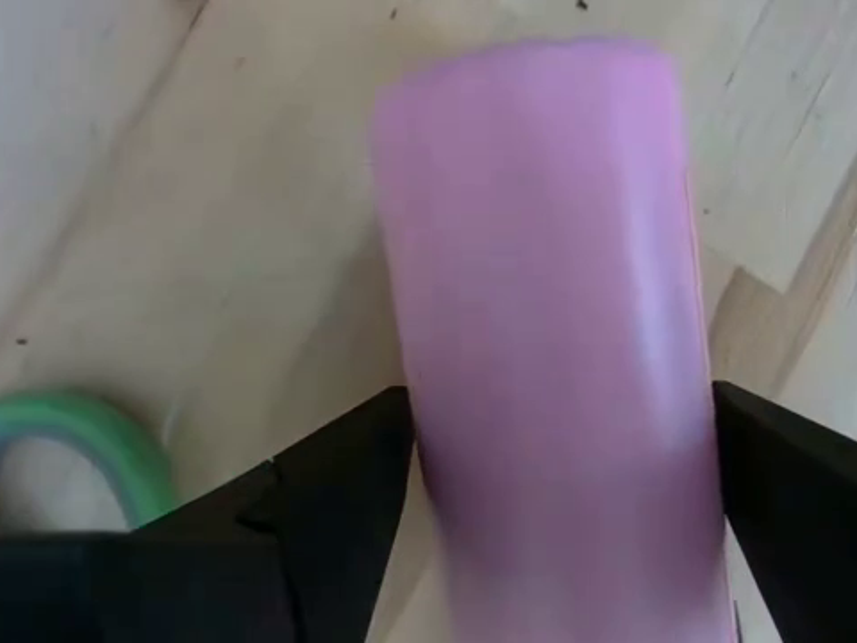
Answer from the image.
Operator: fingers to the smooth cylindrical pink plastic bottle how far
Robot: About 0.031 meters.
Operator: What would it take, sideways and vertically, for the arm to point at the green tape roll?
Robot: 0.104 meters to the left / 0.010 meters down.
Operator: So how far away from us is the green tape roll in this picture?
Robot: About 0.115 meters.
